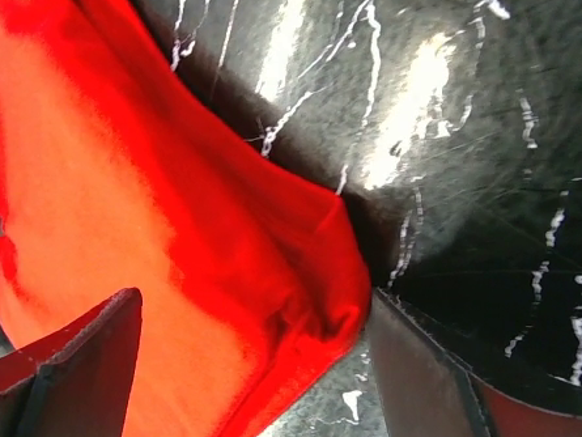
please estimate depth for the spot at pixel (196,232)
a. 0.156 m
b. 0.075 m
a. 0.156 m
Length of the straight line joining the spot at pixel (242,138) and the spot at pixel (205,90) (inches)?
0.9 in
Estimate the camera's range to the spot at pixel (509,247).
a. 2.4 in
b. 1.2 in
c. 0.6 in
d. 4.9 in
d. 4.9 in
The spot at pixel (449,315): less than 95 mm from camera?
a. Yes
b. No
b. No
